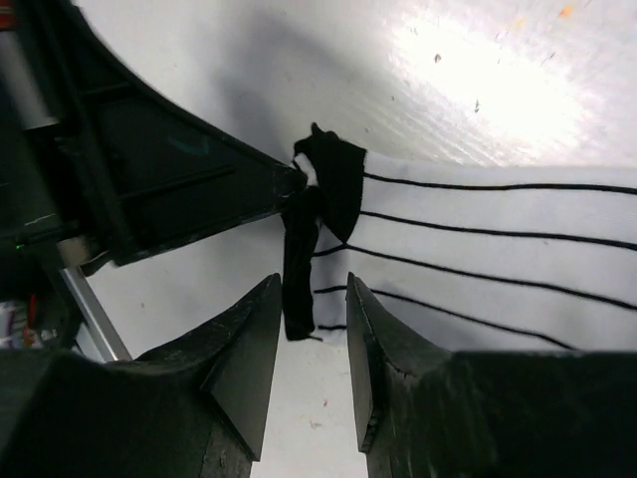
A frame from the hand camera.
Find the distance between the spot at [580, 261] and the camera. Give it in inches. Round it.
approx. 5 inches

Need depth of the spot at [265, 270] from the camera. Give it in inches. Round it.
approx. 8 inches

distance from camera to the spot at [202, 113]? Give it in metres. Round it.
approx. 0.24 metres

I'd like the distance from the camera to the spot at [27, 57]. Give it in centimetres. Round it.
approx. 12 centimetres

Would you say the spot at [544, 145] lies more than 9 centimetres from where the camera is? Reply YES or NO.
YES

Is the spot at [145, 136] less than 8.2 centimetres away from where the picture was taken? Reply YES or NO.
NO

